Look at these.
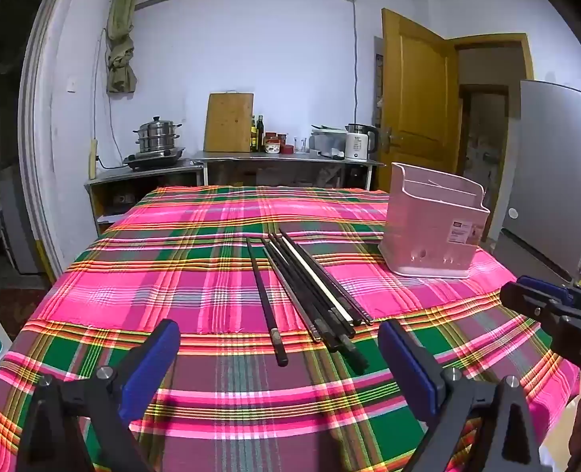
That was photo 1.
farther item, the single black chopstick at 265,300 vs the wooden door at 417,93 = wooden door
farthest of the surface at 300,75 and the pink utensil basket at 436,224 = surface at 300,75
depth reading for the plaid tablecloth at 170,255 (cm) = 32
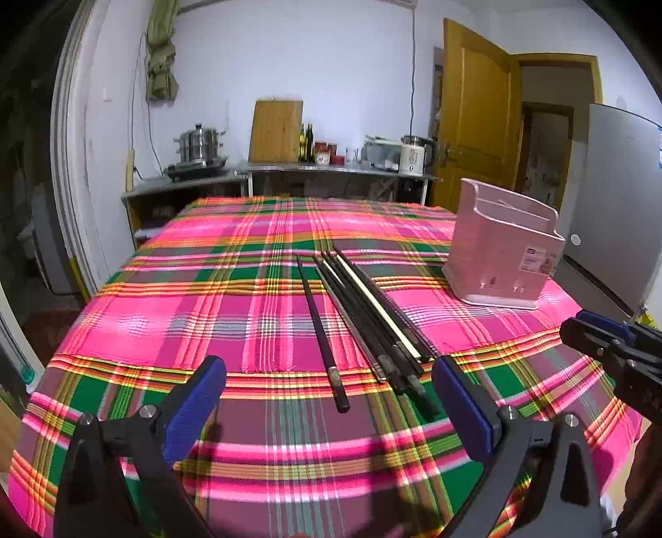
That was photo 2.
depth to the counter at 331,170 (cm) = 122
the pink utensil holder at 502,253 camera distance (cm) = 24
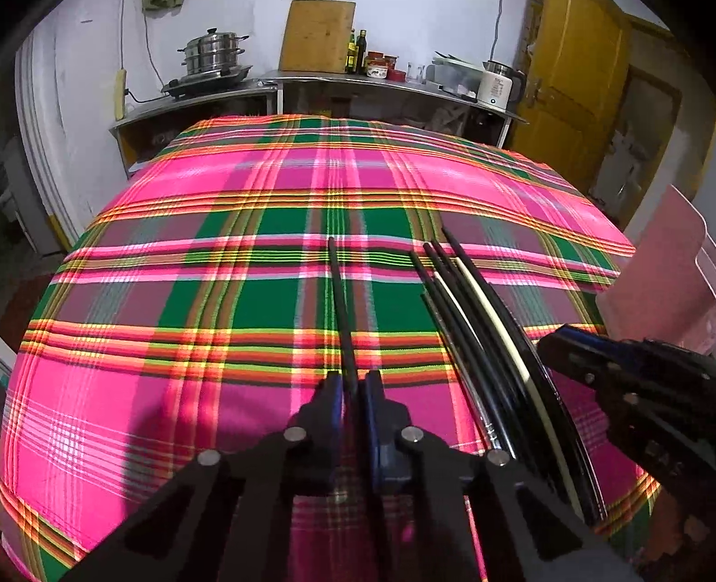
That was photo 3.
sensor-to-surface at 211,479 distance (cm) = 5
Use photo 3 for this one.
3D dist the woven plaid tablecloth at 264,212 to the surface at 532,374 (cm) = 21
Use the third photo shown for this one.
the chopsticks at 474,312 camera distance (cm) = 16
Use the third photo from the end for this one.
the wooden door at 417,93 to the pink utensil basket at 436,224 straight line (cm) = 170
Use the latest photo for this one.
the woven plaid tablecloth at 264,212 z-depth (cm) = 20
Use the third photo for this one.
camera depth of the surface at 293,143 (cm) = 32
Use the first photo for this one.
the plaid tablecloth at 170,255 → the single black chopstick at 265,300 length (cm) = 16
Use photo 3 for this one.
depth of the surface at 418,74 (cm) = 111
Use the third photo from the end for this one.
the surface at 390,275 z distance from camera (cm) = 31
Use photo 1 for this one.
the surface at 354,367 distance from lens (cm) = 18
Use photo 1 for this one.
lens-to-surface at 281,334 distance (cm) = 21
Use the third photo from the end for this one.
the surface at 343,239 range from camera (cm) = 40
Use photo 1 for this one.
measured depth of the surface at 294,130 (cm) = 169
